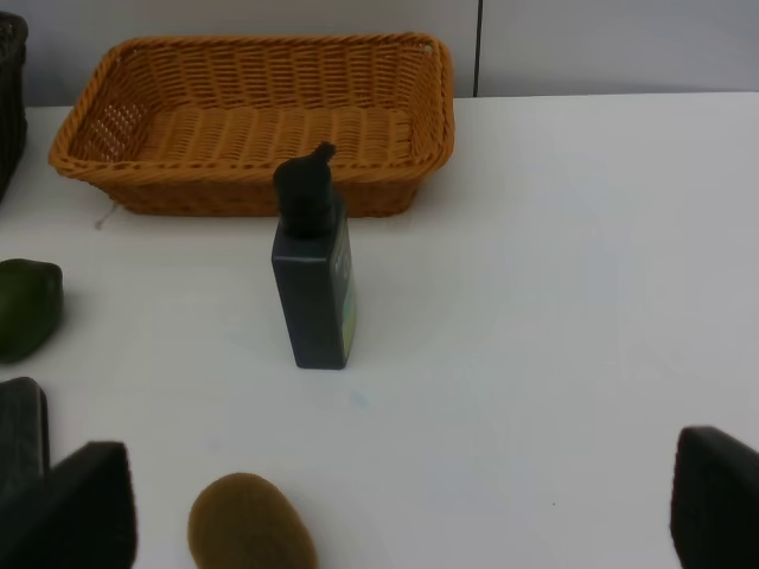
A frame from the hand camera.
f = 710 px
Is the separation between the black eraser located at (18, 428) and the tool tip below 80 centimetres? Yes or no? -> Yes
